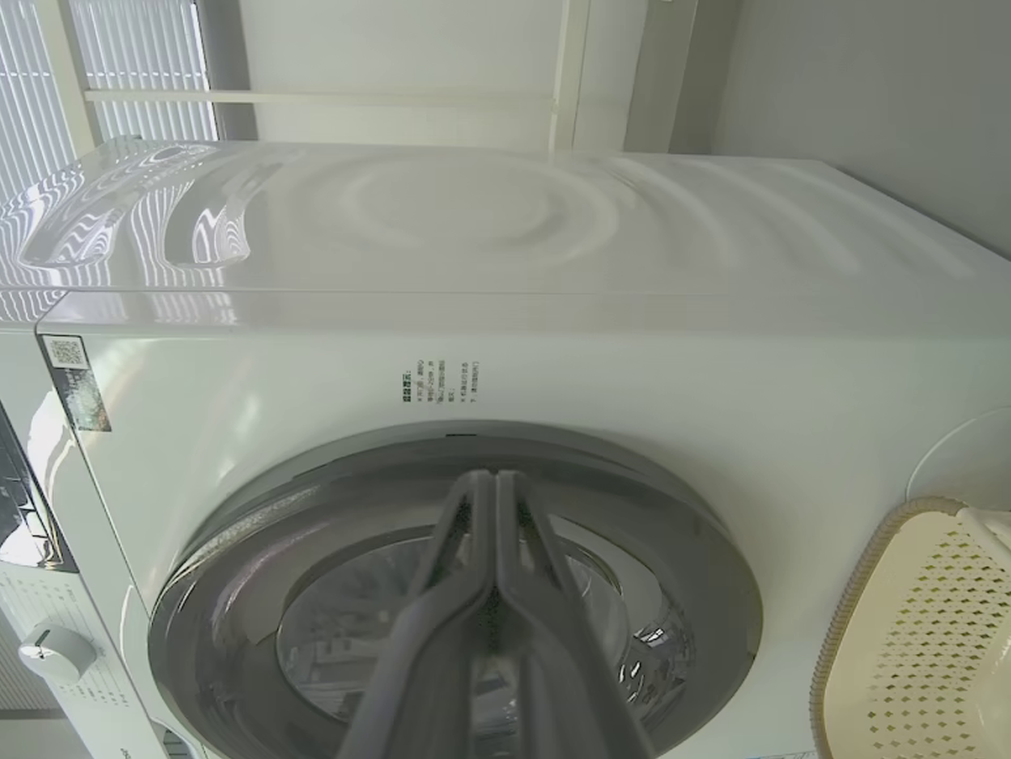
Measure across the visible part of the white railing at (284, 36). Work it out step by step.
True size ≈ 84.6 cm
Opposite edges: (42, 36), (586, 36)
Size in pixels = 586 - 42 = 544 px
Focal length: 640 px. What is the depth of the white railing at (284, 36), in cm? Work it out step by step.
Distance = focal length × true size / size in pixels = 640 × 84.6 / 544 = 99.5 cm
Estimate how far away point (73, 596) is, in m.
0.47
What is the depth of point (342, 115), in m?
1.08
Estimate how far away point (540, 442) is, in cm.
37.7
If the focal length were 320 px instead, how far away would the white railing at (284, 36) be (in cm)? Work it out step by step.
Distance = focal length × true size / size in pixels = 320 × 84.6 / 544 = 49.8 cm
